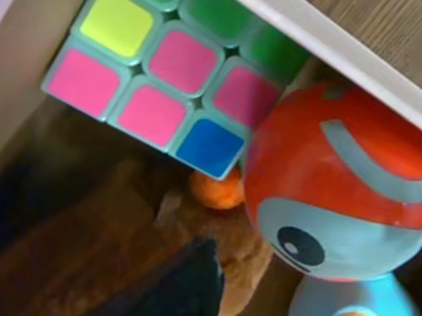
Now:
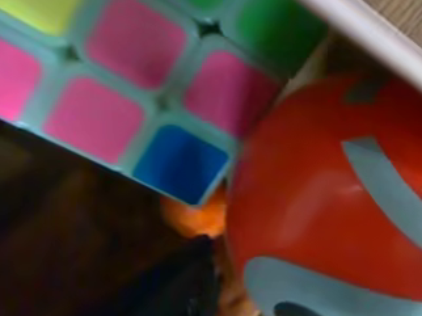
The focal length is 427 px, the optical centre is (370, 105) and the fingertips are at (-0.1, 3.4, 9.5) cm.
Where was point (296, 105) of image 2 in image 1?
[291, 101]
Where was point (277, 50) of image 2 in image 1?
[277, 66]
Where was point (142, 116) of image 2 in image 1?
[185, 112]
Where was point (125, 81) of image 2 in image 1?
[174, 89]
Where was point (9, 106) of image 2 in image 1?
[97, 107]
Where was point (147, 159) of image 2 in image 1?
[187, 143]
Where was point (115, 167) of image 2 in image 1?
[165, 149]
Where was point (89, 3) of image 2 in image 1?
[153, 35]
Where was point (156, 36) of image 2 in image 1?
[196, 57]
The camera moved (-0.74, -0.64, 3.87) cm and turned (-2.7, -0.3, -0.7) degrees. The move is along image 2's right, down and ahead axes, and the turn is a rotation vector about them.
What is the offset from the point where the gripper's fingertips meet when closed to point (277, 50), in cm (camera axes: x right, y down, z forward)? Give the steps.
Match in image 1: (277, 66)
Lens distortion: small
With the camera's turn undone = (277, 66) rotated by (2.7, 0.3, 0.7) degrees = (279, 45)
Disparity in y = 45 - 50 = -5 px, too small to triangulate
Estimated depth: about 8.4 cm
Right of the camera = (x - centre x) * depth / focal length = (277 - 370) * 8.4 / 427 = -1.8 cm
Down from the camera = (y - centre y) * depth / focal length = (50 - 105) * 8.4 / 427 = -1.1 cm
Offset = (right, down, depth) - fingertips = (-1.8, -1.1, 8.4) - (-0.1, 3.4, 9.5) = (-1.7, -4.5, -1.1) cm
Between the fingers? no
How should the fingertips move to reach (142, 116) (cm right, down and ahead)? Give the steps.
Match in image 1: (185, 112)
Lens distortion: small
With the camera's turn undone = (185, 112) rotated by (2.7, 0.3, 0.7) degrees = (188, 90)
Disparity in x = 188 - 142 = 46 px
Pixels from centre = 188 - 370 = -182 px
Depth = (focal length * move right - pixels from centre * move ahead) / disparity = (427 * (-0.74) - (-182) * 3.87) / 46 = (-315.98 - (-704.34)) / 46 = 388.36 / 46 = 8.4 cm
Right of the camera = (x - centre x) * depth / focal length = (142 - 370) * 8.4 / 427 = -4.5 cm
Down from the camera = (y - centre y) * depth / focal length = (116 - 105) * 8.4 / 427 = 0.2 cm
Offset = (right, down, depth) - fingertips = (-4.5, 0.2, 8.4) - (-0.1, 3.4, 9.5) = (-4.4, -3.2, -1.1) cm
Between the fingers? no
